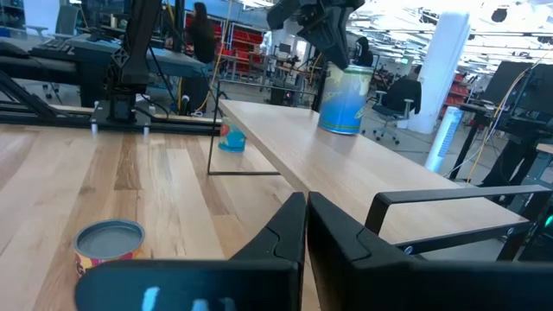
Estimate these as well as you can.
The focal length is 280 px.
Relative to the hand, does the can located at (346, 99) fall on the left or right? Right, as far as I can tell.
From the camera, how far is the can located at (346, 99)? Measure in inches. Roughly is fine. Approximately 16 inches.
